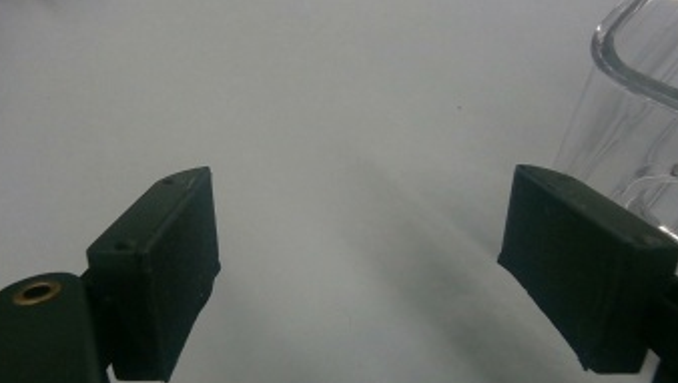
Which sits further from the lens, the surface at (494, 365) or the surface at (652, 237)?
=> surface at (494, 365)
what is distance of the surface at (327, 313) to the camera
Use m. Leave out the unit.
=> 0.146
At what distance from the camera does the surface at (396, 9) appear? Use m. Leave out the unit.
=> 0.199
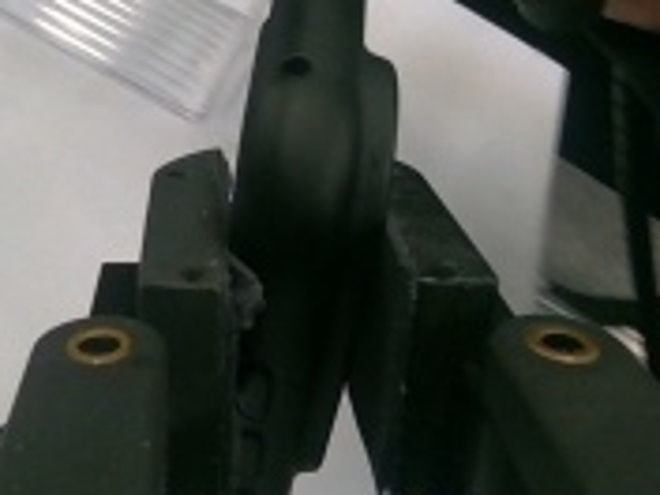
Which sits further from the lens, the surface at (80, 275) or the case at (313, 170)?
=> surface at (80, 275)
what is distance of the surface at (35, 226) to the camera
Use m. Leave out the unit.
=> 0.282
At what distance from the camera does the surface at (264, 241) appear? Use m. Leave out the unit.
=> 0.083
